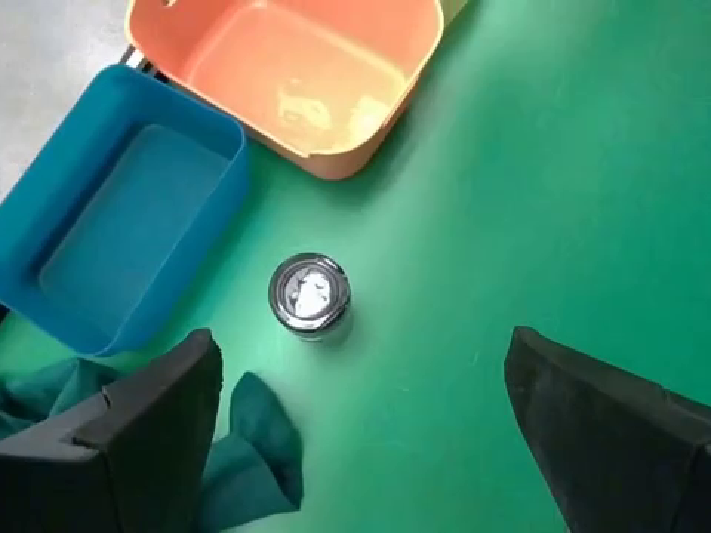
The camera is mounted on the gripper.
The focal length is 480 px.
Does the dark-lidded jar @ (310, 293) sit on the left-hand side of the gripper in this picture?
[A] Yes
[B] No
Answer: [A]
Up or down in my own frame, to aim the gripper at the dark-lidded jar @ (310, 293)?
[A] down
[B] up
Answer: [A]
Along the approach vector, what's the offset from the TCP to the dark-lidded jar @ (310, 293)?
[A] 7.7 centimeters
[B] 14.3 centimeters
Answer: [B]
